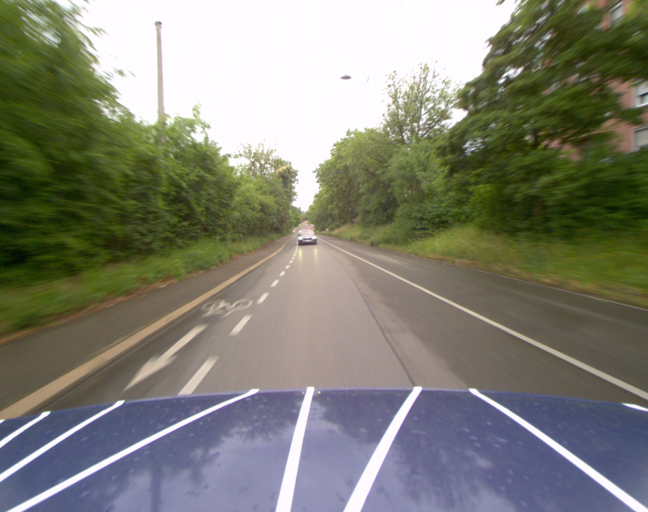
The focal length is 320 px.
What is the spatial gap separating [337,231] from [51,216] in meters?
53.4

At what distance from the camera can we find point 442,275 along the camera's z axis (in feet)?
37.1

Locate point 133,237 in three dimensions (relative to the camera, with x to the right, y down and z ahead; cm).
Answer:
(-524, -51, 848)

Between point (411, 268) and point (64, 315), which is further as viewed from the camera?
point (411, 268)

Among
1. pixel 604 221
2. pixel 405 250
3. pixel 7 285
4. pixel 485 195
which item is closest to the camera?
pixel 7 285

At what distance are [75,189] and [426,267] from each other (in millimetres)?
12421

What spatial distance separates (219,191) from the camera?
583 inches

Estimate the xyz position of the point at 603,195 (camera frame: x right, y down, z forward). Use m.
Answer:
(8.26, -1.82, 9.62)

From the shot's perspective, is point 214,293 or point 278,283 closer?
point 214,293

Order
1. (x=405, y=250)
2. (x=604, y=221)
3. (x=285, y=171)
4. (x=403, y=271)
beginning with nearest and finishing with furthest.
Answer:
(x=604, y=221) → (x=403, y=271) → (x=405, y=250) → (x=285, y=171)

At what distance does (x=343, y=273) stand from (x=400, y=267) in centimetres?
328

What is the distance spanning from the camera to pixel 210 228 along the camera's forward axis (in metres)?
15.8

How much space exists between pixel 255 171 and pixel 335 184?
18.1 m

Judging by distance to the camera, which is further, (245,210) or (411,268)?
(245,210)

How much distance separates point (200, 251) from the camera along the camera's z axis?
12221 mm

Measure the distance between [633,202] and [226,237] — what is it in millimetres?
17003

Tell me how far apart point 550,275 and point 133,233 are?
39.7 feet

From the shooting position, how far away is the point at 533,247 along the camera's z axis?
1050cm

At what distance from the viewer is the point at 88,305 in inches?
228

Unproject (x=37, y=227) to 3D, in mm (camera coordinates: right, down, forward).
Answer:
(-5013, -506, 5305)

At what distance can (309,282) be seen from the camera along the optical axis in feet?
32.7

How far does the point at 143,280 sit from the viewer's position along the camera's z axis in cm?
809

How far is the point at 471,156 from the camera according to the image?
11.5 m
